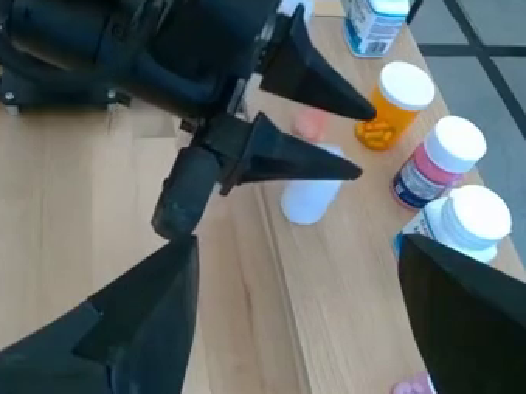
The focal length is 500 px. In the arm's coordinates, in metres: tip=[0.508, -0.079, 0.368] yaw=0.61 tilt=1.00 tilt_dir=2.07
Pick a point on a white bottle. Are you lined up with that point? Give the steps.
White bottle: pixel (382, 5)
Going straight down, the gripper lands: below the picture
Gap right in the picture ~ 0.128 m
Gap up in the picture ~ 0.329 m
Picture right, in the arm's axes = (cos(yaw), sin(yaw)) = (cos(0.61), sin(0.61)) = (0.820, 0.573)
Picture up, in the arm's axes = (-sin(yaw), cos(yaw)) = (-0.573, 0.820)
Move = gap right * picture right + gap up * picture up = 0.128 * (0.820, 0.573) + 0.329 * (-0.573, 0.820) = (-0.084, 0.343) m
Goal = tip + move = (0.508, -0.079) + (-0.084, 0.343) = (0.424, 0.264) m
Length of the move = sqrt((-0.084)**2 + 0.343**2) = 0.353 m
Lined up (within 0.02 m)? 0.353 >= 0.02, so no
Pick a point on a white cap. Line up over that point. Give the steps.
White cap: pixel (439, 163)
Going straight down, the gripper lands: below the picture
Gap right in the picture ~ 0.150 m
Gap up in the picture ~ 0.165 m
Picture right, in the arm's axes = (cos(yaw), sin(yaw)) = (cos(0.61), sin(0.61)) = (0.820, 0.573)
Picture up, in the arm's axes = (-sin(yaw), cos(yaw)) = (-0.573, 0.820)
Move = gap right * picture right + gap up * picture up = 0.150 * (0.820, 0.573) + 0.165 * (-0.573, 0.820) = (0.028, 0.221) m
Goal = tip + move = (0.508, -0.079) + (0.028, 0.221) = (0.536, 0.142) m
Length of the move = sqrt(0.028**2 + 0.221**2) = 0.223 m
Already lined up (within 0.02 m)? 0.223 >= 0.02, so no
